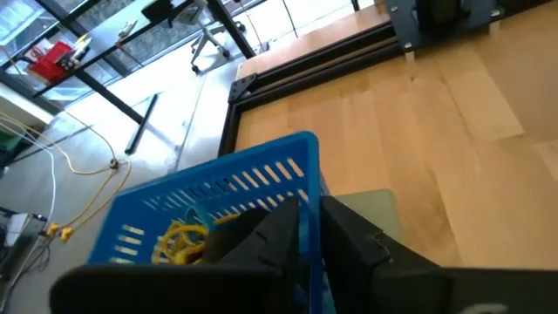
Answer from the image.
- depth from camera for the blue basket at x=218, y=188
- Approximately 167 mm
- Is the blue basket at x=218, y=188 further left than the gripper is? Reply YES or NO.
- YES
